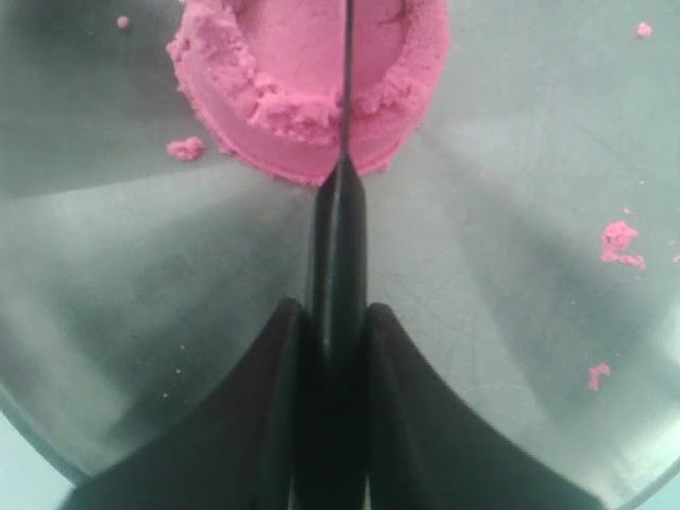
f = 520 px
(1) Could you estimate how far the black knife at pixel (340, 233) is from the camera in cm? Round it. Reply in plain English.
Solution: The range from the camera to the black knife at pixel (340, 233) is 12 centimetres.
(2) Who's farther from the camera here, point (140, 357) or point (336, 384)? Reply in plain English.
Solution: Comparing point (336, 384) and point (140, 357), the more distant object is point (140, 357).
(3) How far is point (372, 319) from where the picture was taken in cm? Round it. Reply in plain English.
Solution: In this image, the depth of point (372, 319) is roughly 11 centimetres.
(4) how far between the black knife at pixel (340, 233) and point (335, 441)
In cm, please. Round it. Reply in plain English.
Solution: Measured in 3D, the distance from the black knife at pixel (340, 233) to point (335, 441) is 4 centimetres.
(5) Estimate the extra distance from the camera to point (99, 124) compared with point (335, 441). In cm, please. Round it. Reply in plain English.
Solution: Point (99, 124) is more remote from the camera than point (335, 441) by 3 centimetres.
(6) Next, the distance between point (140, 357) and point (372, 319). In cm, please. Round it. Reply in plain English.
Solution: Between point (140, 357) and point (372, 319), the distance is 6 centimetres.
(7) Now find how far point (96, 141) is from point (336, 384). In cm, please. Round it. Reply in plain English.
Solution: The estimated distance from point (96, 141) to point (336, 384) is 9 centimetres.
